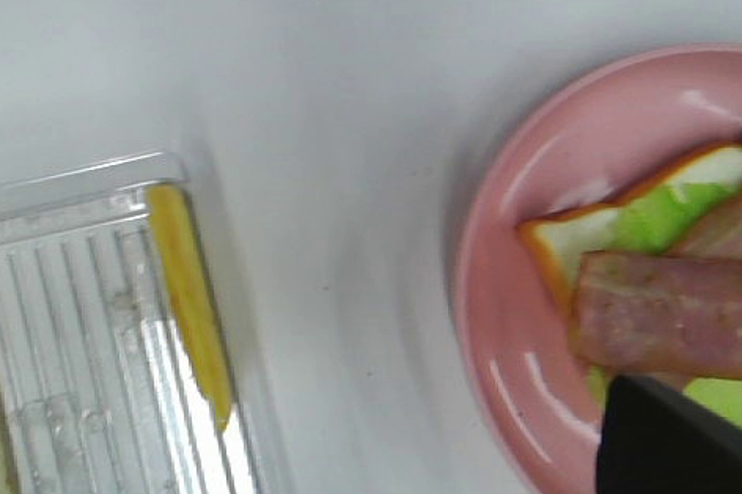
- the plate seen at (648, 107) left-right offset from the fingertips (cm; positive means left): -15.1
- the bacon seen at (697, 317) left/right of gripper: right
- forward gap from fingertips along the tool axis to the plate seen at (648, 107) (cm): 21.3
